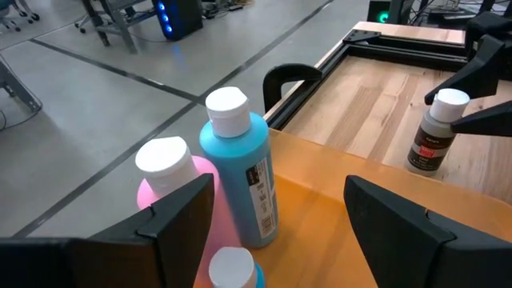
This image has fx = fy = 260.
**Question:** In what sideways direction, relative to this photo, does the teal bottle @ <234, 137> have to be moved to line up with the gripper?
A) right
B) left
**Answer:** A

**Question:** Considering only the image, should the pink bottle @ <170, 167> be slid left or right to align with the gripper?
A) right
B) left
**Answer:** A

